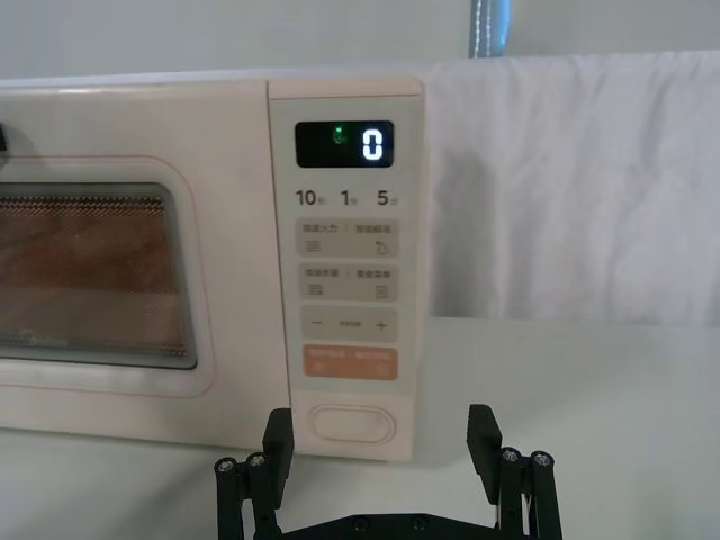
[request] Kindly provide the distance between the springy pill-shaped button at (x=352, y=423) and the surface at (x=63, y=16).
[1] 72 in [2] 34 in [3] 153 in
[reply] [2] 34 in
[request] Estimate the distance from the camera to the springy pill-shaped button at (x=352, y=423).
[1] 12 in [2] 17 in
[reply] [1] 12 in
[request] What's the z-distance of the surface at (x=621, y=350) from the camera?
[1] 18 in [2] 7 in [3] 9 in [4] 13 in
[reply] [1] 18 in
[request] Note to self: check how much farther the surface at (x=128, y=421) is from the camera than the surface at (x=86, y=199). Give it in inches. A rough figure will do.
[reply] 2 in.
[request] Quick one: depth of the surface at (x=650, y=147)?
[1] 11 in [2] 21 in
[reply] [2] 21 in
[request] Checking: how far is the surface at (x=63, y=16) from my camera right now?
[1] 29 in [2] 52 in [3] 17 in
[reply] [1] 29 in
